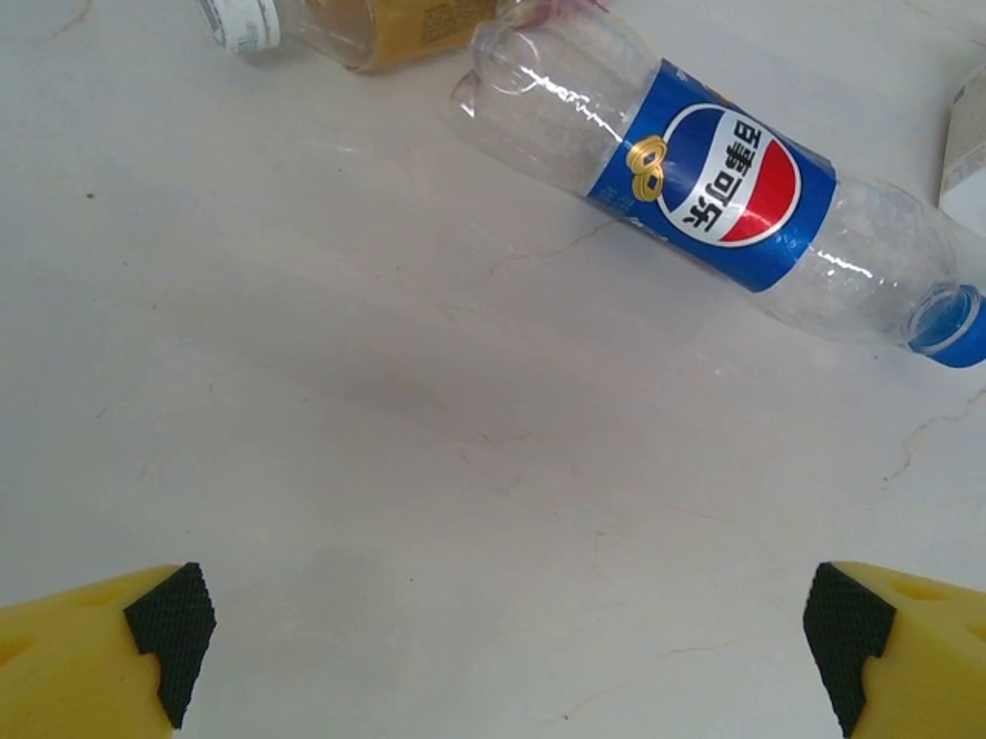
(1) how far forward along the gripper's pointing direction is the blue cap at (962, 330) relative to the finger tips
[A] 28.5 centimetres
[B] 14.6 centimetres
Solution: [B]
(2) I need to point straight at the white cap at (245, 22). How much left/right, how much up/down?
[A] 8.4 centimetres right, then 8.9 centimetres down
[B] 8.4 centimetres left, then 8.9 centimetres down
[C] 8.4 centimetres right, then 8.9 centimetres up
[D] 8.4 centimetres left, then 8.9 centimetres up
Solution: [D]
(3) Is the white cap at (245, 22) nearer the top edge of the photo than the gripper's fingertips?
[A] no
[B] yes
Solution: [B]
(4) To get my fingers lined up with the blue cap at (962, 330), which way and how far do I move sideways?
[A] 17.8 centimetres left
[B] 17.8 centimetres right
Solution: [B]
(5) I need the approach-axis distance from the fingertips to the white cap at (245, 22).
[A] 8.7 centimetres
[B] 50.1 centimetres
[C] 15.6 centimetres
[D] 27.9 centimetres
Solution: [C]
